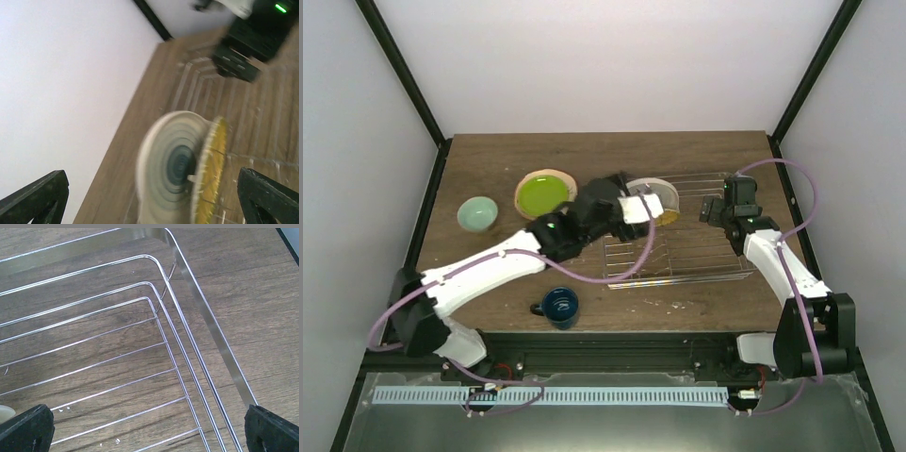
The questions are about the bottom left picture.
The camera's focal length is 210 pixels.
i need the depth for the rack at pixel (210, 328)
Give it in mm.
roughly 142 mm

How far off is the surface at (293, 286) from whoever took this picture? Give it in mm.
roughly 271 mm

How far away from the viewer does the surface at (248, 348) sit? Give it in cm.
roughly 24.3 cm

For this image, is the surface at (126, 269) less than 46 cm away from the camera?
yes

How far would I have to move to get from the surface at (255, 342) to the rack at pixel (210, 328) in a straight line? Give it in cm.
roughly 13.4 cm

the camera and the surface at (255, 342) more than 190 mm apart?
yes

